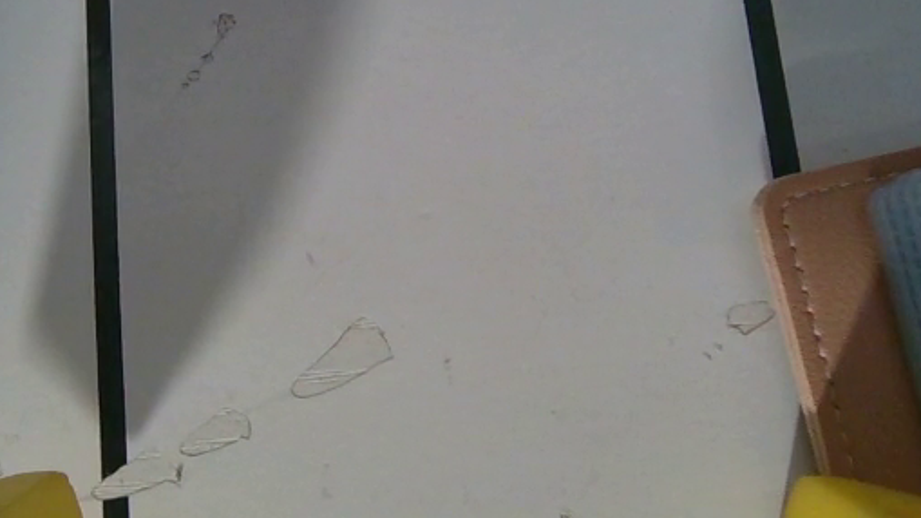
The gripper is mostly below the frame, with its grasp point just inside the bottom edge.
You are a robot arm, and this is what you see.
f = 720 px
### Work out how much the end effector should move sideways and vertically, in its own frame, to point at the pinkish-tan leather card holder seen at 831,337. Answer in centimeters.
Move the gripper 5.3 centimeters right and 2.0 centimeters up.

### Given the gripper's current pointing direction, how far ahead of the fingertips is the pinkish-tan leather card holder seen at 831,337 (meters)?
Around 0.011 meters to go.

